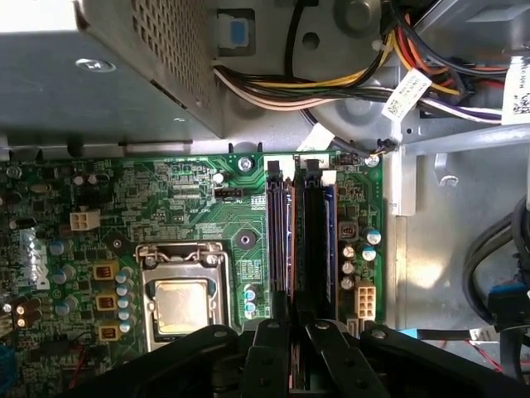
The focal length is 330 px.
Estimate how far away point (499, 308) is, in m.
0.19
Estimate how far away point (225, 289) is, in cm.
19.0
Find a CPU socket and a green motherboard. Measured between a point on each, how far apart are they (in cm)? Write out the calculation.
CPU socket: pixel (185, 275), depth ≈ 18.8 cm
Green motherboard: pixel (127, 254), depth ≈ 19.1 cm
Offset in the image plane ≈ 3.6 cm
Depth offset = 19.1 - 18.8 = 0.3 cm
Total distance = √(offset in the image plane² + depth offset²) = √(3.6² + 0.3²) = 3.6 cm
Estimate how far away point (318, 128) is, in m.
0.19
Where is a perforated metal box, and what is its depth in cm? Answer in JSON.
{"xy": [98, 70], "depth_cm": 6.1}
